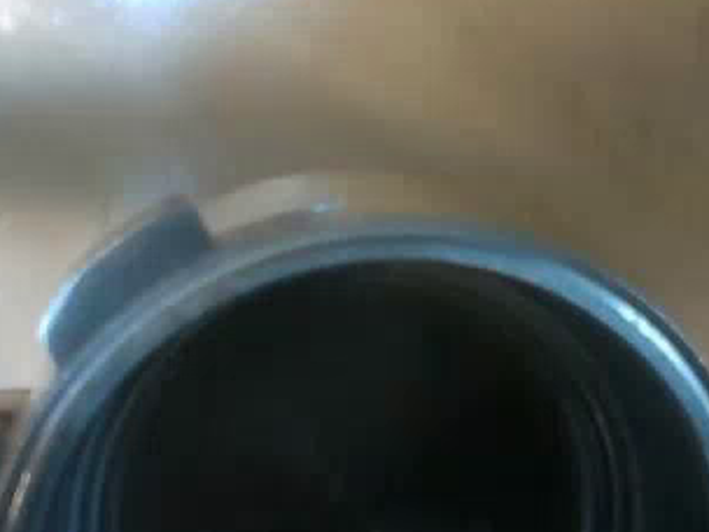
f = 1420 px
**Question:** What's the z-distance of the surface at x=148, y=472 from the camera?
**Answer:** 5.1 in or so.

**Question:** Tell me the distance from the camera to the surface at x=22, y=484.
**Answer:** About 3.8 in from the camera.

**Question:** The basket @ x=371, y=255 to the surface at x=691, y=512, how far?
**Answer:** I get 1.4 in.

